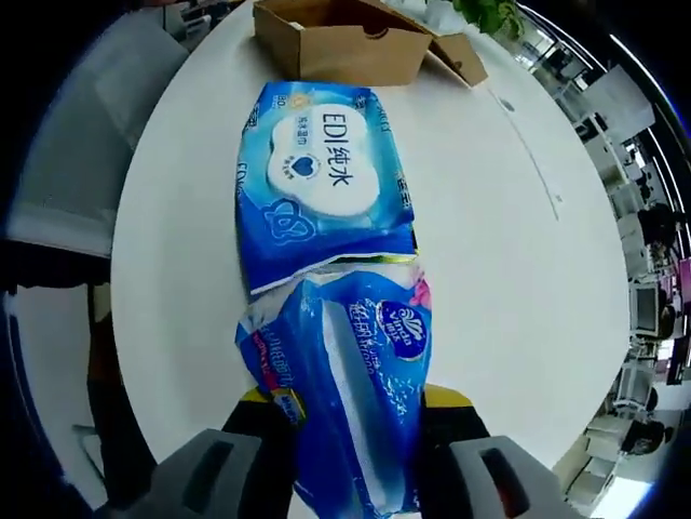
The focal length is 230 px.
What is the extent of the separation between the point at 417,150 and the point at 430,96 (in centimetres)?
12.6

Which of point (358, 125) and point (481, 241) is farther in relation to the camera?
point (481, 241)

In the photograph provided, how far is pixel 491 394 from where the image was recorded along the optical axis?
0.176m

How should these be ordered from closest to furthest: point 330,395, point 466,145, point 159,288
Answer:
point 330,395, point 159,288, point 466,145

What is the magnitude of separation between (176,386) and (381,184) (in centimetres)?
21.9

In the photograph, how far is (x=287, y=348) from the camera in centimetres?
7.3

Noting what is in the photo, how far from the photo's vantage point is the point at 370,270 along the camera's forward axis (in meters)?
0.084

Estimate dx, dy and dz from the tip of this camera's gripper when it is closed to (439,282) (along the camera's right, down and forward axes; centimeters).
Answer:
(5.9, -5.2, 5.3)

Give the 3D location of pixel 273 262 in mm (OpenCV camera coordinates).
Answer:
(-44, -9, 117)

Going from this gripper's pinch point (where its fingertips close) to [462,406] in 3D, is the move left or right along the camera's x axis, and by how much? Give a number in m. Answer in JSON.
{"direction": "right", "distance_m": 0.032}

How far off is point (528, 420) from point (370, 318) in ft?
0.951

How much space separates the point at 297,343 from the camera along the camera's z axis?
0.071 metres

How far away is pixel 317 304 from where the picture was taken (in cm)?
7.5

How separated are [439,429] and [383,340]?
0.039 m

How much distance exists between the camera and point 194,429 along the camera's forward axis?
0.400ft

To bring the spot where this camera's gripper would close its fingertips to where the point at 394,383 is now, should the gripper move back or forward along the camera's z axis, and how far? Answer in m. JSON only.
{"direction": "back", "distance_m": 0.061}

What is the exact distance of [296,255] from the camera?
119 mm

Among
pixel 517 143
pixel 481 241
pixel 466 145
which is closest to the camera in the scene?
pixel 481 241

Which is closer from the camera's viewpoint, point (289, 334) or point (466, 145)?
point (289, 334)

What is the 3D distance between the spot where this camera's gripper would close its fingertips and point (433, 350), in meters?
0.067

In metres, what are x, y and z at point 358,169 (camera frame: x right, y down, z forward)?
(0.002, -0.072, 0.138)

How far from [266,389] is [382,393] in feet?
0.152

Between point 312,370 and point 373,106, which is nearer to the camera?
point 312,370

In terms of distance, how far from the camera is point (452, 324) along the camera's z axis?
178 millimetres

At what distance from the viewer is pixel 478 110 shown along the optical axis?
244 millimetres

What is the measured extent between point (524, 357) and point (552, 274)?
0.122 meters

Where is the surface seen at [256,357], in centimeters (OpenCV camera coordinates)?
(-4.0, 3.1, 8.1)
